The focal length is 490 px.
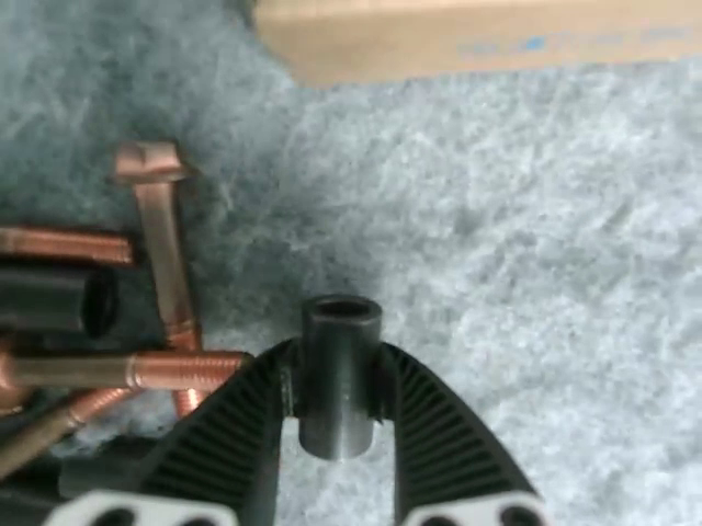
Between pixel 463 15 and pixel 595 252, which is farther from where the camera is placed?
pixel 595 252

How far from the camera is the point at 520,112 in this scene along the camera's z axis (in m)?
0.120

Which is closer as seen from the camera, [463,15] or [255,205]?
[463,15]

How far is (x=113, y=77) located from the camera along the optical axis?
122mm

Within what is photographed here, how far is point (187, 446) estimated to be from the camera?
8.5cm

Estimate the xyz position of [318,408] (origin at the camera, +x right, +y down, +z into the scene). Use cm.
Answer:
(-1.0, 3.2, 10.9)

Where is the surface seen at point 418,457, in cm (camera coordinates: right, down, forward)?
(1.0, 3.5, 8.8)

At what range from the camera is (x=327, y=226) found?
0.127 m

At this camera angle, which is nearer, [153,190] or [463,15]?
[463,15]

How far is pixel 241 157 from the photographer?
0.408ft

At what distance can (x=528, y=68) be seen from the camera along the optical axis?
11.5cm

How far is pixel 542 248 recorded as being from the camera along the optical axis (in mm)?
125

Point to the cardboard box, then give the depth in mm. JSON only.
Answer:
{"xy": [384, 45], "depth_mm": 84}

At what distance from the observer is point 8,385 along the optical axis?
124mm

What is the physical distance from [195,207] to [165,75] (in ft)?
0.107

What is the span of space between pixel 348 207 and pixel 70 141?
7.2 cm

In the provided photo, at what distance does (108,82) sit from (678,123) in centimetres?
13.9
